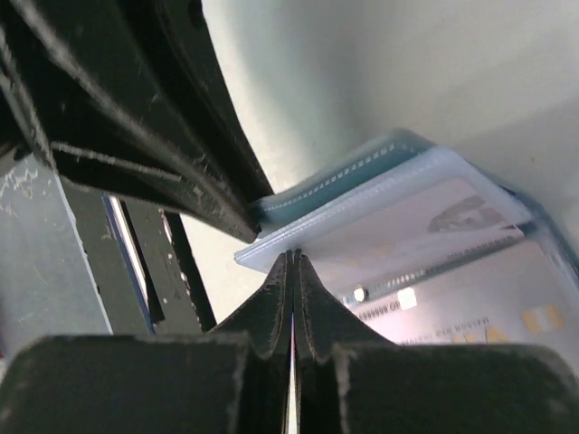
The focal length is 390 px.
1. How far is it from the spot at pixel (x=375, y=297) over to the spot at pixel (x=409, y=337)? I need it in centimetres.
2.2 centimetres
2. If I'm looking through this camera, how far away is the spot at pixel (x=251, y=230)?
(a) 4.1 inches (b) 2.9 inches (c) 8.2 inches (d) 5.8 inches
d
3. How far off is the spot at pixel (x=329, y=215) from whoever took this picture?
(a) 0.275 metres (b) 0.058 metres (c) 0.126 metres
c
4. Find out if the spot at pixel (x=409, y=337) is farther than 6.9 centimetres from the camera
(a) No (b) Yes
b
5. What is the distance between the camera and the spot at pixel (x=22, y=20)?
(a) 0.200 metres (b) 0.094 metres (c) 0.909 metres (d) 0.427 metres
b
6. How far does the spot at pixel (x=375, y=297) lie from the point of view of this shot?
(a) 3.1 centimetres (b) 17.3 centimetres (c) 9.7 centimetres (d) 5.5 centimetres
b
